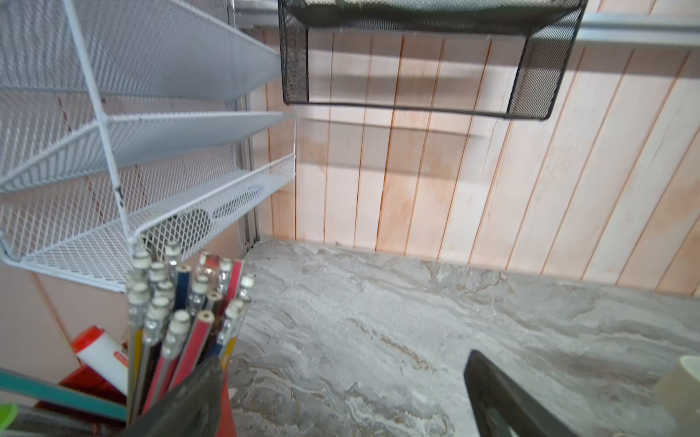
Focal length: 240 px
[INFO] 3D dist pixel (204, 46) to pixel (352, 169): 30 centimetres.
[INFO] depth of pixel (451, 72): 41 centimetres.
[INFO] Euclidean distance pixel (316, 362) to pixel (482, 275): 34 centimetres.
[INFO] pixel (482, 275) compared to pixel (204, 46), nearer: Pixel (204, 46).
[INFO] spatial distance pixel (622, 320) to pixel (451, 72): 45 centimetres.
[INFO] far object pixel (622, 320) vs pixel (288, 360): Pixel (622, 320).
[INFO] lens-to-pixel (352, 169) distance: 49 centimetres.
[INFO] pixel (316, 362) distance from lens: 28 centimetres.
